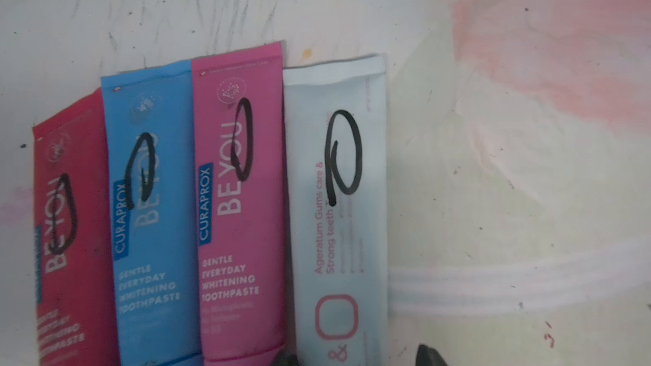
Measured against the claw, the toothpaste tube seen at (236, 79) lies left.
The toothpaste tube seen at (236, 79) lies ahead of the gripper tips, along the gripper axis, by 70mm.
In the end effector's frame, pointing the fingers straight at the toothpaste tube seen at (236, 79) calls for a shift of 55mm left and 72mm up.
